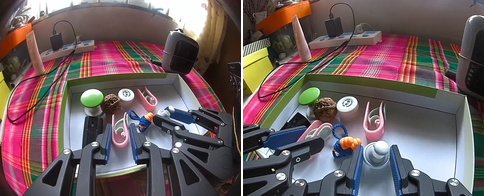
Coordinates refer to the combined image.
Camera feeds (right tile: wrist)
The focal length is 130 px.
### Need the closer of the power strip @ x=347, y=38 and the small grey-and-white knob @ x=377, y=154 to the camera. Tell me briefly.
Going with the small grey-and-white knob.

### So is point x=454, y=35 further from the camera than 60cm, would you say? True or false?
False

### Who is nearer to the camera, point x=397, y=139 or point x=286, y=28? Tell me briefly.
Closer: point x=397, y=139

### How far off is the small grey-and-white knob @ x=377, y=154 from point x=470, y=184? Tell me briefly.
Close to 8.4cm.

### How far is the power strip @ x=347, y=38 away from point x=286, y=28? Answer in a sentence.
I'd say 28.7cm.

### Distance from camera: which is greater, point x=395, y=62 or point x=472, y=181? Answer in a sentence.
I'd go with point x=395, y=62.

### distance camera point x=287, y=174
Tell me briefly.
About 6.6cm from the camera.

